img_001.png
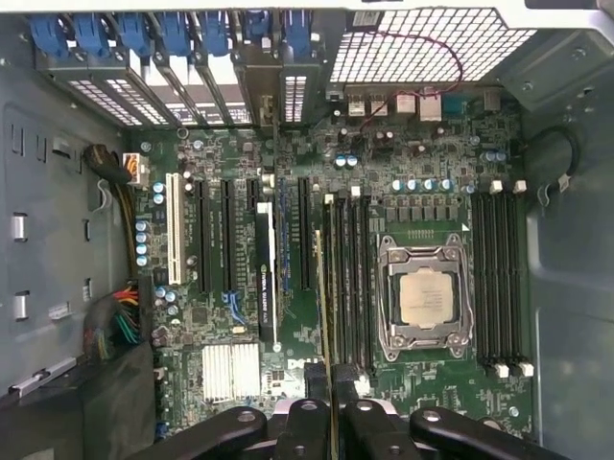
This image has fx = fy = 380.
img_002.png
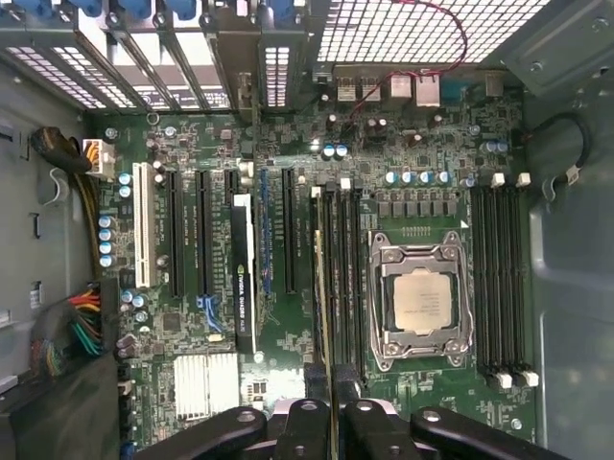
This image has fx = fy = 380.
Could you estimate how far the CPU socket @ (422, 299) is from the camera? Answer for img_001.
30.6 cm.
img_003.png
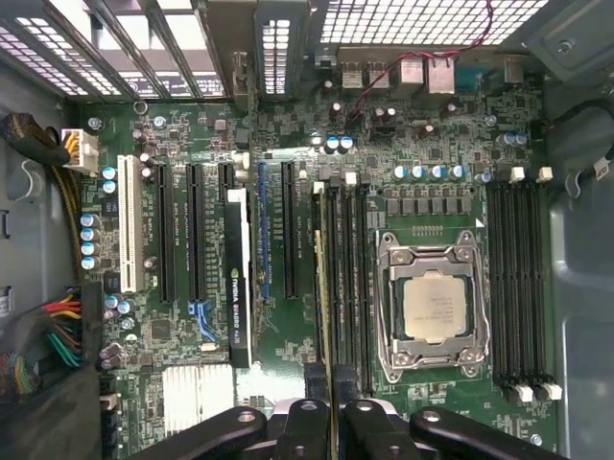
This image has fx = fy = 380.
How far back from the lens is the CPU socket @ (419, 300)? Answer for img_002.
27.9 cm.
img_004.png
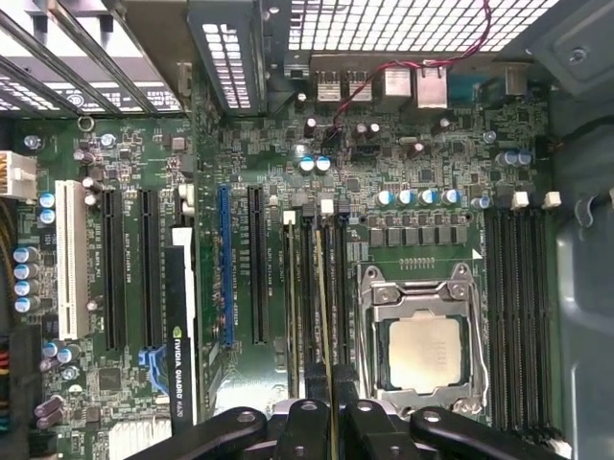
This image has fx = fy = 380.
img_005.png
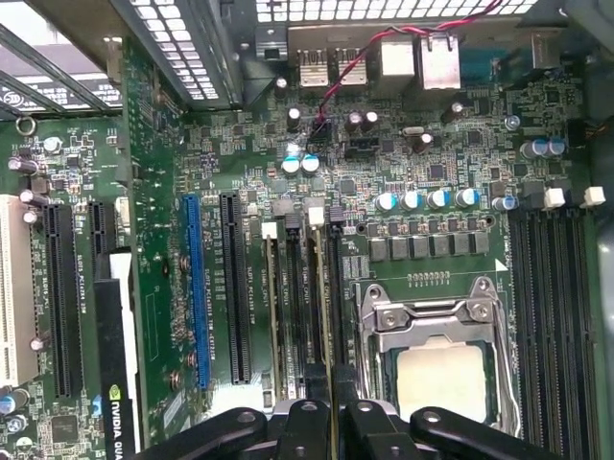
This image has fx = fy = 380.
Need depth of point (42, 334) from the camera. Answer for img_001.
19.7 cm.
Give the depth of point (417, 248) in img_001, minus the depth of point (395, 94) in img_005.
12.5 cm.
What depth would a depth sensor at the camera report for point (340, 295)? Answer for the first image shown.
30.8 cm.
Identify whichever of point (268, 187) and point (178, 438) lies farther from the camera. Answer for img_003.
Point (268, 187).
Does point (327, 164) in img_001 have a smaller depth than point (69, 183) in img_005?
No.
